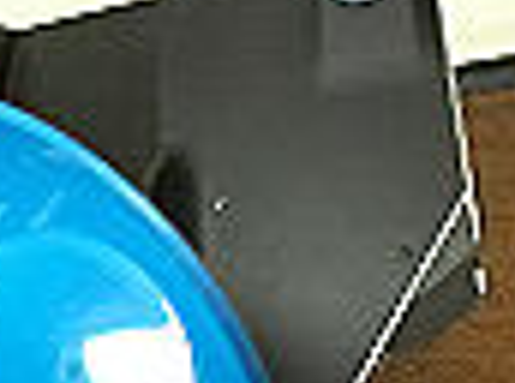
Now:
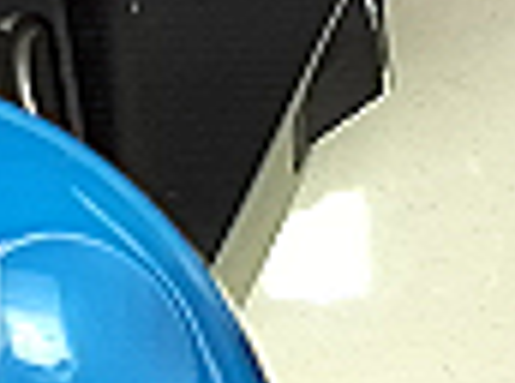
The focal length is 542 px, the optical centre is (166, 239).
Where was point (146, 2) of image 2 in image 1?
[233, 202]
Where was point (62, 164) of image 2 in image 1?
on the gripper
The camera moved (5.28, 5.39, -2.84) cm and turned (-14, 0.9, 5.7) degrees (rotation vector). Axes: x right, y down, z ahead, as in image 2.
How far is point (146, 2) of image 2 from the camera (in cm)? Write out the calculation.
Match in image 1: (233, 202)
Lens distortion: small
Corrected for the turn = (233, 202) rotated by (14, -0.9, -5.7) degrees = (216, 58)
Parallax in x = 216 - 146 = 70 px
Pixels from centre = 216 - 166 = 50 px
Depth = (focal length * move right - pixels from centre * move ahead) / parallax = (542 * 5.28 - 50 * (-2.84)) / 70 = (2861.76 - (-142)) / 70 = 3003.76 / 70 = 42.9 cm
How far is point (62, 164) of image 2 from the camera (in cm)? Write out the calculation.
Match in image 1: it moves with the camera, so can't triangulate
Depth: about 13.9 cm
